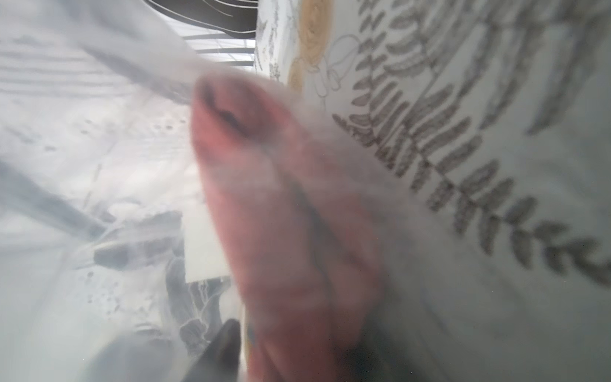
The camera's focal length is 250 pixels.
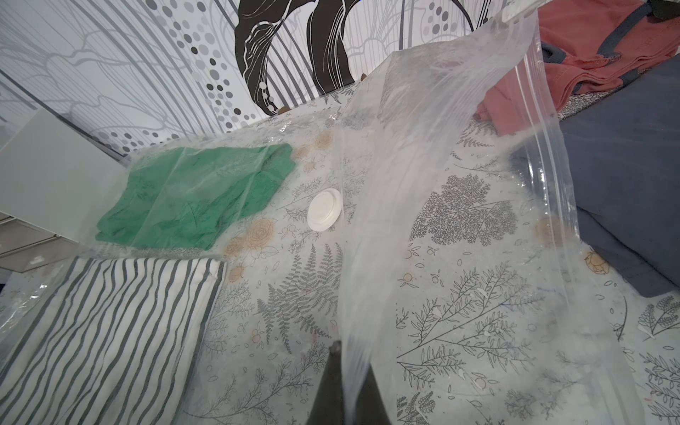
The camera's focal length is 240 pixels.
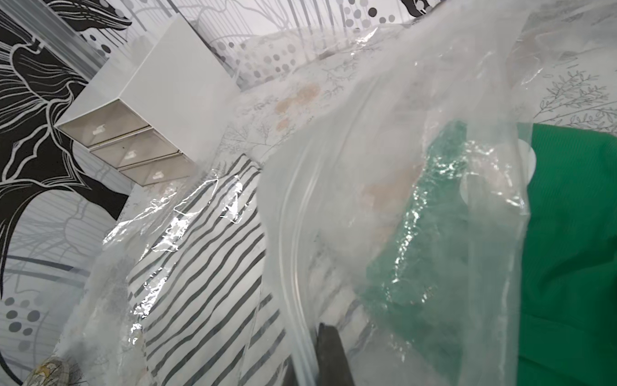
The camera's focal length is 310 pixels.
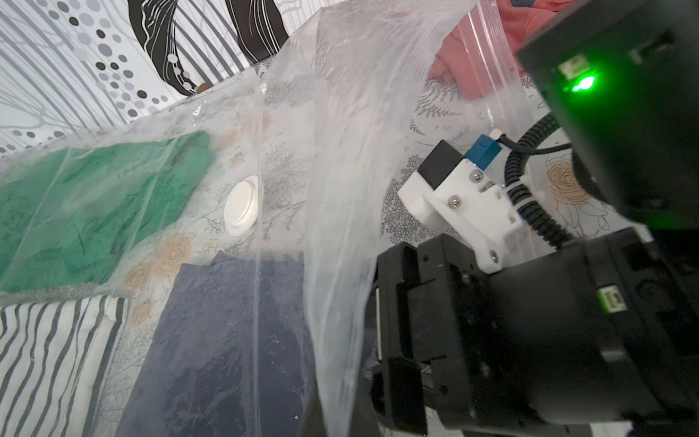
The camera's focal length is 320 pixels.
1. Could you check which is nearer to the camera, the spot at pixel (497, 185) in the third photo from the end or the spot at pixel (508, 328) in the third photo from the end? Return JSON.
{"value": "spot at pixel (508, 328) in the third photo from the end"}
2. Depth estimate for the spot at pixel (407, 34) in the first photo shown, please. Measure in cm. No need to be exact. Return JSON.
{"value_cm": 6}
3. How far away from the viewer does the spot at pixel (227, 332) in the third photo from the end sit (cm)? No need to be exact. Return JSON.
{"value_cm": 27}
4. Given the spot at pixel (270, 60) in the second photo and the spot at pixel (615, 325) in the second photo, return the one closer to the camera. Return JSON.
{"value": "spot at pixel (615, 325) in the second photo"}
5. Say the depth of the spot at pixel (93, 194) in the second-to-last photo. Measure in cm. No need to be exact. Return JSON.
{"value_cm": 55}
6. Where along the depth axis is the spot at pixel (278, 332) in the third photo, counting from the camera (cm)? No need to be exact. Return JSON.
{"value_cm": 28}
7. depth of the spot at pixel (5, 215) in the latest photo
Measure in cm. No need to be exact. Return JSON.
{"value_cm": 37}
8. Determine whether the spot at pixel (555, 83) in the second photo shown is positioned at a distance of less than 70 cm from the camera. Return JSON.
{"value": true}
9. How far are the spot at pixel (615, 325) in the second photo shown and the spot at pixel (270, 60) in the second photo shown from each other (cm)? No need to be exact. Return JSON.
{"value_cm": 54}
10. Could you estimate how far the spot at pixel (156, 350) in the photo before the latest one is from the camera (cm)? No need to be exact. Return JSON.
{"value_cm": 33}
